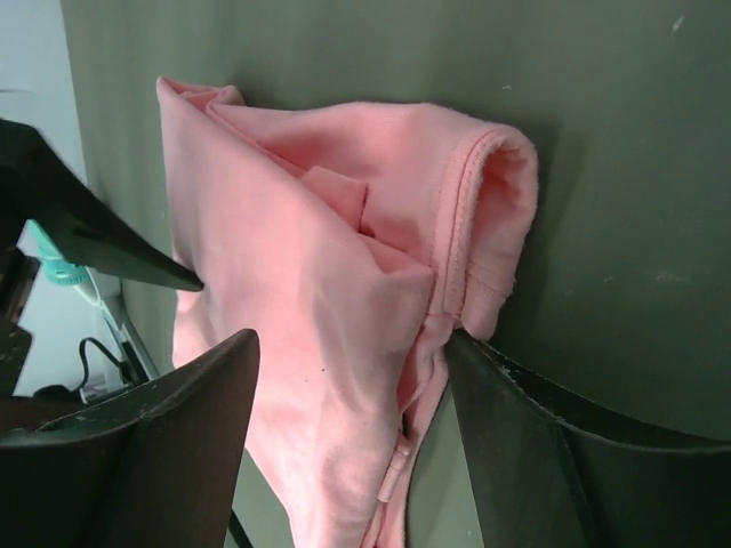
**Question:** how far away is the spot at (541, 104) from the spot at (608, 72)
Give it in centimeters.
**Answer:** 1.6 cm.

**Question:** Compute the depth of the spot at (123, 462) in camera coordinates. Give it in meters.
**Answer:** 0.063 m.

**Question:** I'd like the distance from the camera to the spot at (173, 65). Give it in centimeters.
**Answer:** 28.7 cm.

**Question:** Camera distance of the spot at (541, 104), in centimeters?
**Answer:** 11.1 cm.

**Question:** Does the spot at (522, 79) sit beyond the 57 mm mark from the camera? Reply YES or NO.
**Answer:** YES.

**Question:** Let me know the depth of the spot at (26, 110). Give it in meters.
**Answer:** 0.591 m.

